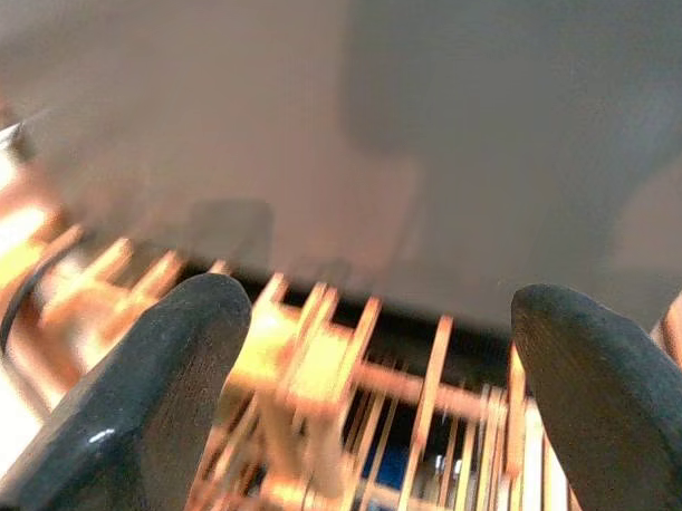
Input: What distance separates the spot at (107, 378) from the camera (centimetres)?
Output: About 6.0 centimeters.
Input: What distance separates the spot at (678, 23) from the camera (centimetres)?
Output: About 14.5 centimeters.
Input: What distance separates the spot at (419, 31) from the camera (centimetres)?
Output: About 17.2 centimeters.
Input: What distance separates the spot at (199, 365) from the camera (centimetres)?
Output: About 7.3 centimeters.
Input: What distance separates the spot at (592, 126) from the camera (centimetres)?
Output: About 17.3 centimeters.
